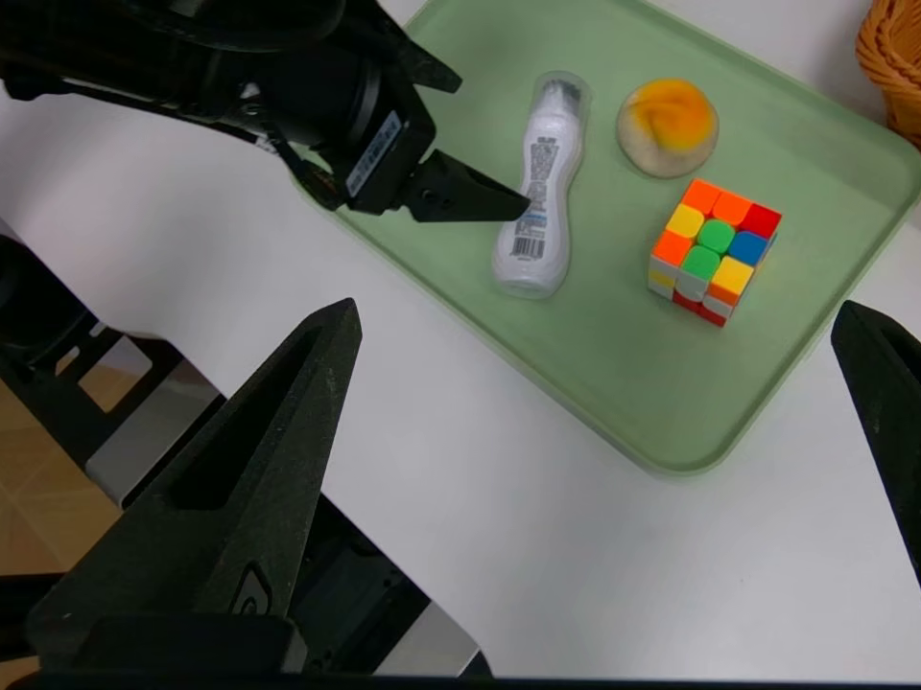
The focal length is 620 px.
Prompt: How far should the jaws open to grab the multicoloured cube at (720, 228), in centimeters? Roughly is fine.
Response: 6 centimeters

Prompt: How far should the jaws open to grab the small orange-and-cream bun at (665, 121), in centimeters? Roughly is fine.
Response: 6 centimeters

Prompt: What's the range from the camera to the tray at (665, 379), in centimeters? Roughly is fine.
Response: 39 centimeters

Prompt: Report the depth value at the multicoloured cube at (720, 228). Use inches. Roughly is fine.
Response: 14 inches

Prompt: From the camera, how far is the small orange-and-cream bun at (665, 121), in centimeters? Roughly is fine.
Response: 39 centimeters

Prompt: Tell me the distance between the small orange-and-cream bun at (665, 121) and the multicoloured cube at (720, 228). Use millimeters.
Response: 91 millimeters

